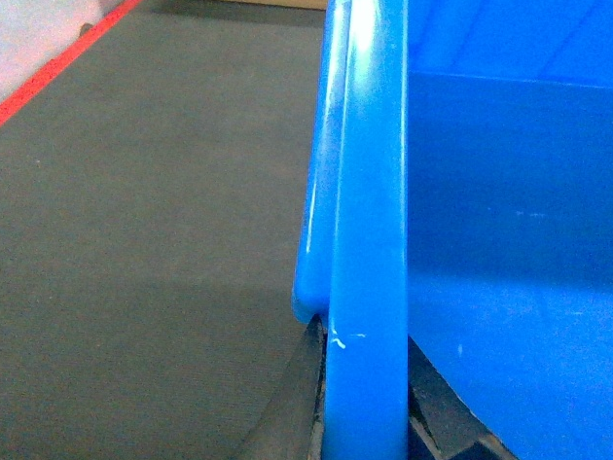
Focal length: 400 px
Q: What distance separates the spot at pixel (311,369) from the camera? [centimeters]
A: It's roughly 7.6 cm from the lens.
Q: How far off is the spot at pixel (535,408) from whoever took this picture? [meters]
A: It's roughly 0.208 m from the lens.
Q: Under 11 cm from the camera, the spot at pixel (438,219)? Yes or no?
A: no
